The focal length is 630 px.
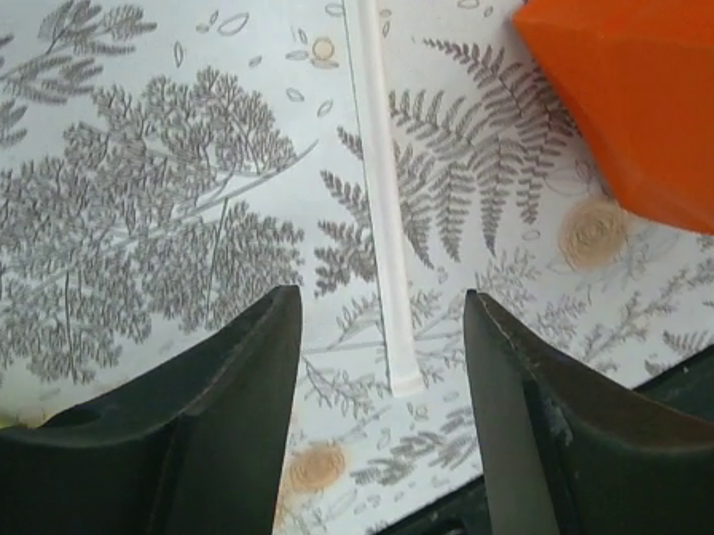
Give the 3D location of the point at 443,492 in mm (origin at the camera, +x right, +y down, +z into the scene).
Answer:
(47, 121, 342)

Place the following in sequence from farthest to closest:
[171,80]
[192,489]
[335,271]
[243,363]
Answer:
[335,271]
[171,80]
[243,363]
[192,489]

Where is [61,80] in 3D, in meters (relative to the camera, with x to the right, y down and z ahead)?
(-0.094, -0.060, 0.200)

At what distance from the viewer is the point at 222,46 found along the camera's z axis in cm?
21.0

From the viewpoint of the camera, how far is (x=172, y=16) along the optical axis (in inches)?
7.91

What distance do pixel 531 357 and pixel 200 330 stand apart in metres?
0.179

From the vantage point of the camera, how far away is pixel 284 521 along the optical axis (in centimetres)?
31.5

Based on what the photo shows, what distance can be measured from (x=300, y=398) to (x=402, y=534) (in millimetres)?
117

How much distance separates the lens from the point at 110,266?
23.2cm

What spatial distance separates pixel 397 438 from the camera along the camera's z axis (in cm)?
31.4

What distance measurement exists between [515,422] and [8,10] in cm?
18.8

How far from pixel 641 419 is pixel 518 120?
20.2cm

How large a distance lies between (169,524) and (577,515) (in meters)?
0.042

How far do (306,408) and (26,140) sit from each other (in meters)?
0.159

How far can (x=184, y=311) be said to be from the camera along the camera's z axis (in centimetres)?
24.9

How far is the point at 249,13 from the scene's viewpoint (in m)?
0.207

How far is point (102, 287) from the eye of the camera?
0.234 meters

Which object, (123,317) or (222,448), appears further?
(123,317)

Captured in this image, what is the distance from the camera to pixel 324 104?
229mm

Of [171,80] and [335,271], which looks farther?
[335,271]

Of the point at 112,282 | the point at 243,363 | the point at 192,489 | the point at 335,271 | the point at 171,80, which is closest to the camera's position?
the point at 192,489

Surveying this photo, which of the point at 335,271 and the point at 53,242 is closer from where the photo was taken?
the point at 53,242

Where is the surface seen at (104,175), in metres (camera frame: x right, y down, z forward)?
(-0.087, -0.032, 0.217)
